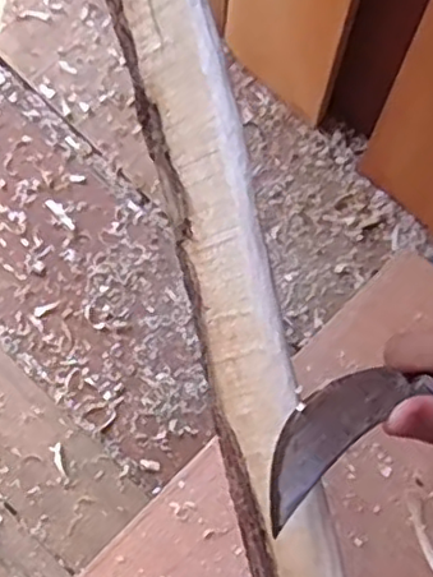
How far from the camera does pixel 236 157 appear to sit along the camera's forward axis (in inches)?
11.49

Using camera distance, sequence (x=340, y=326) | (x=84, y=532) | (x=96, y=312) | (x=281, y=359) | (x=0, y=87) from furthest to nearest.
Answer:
(x=0, y=87) → (x=96, y=312) → (x=84, y=532) → (x=340, y=326) → (x=281, y=359)

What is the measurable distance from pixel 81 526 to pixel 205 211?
15.11 inches

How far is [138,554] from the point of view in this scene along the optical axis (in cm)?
38.2

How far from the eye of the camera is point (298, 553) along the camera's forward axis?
0.265m

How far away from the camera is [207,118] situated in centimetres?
29.9

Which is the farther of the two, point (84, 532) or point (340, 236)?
point (340, 236)

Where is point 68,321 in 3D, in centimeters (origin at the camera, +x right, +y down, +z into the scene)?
(-12.6, 2.8, 65.7)

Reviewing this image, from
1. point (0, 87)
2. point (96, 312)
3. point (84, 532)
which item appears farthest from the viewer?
point (0, 87)

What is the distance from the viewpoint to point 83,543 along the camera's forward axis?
1.938 feet

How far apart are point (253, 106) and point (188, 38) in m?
0.428

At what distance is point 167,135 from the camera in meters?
0.308

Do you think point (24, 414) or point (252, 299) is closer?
point (252, 299)

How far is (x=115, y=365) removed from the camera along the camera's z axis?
25.32 inches

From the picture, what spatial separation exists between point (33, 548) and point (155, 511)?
0.244 m

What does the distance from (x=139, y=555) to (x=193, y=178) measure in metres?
0.199

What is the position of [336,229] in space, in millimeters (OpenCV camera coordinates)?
(105, -51, 682)

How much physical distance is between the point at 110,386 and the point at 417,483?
12.23 inches

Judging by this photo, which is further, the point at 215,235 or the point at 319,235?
the point at 319,235

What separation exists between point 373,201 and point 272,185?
0.294 ft

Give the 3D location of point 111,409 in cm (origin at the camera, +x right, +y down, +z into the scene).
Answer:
(-8.7, 10.0, 63.1)

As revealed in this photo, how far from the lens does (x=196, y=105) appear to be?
0.990 ft

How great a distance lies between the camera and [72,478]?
60.5 centimetres
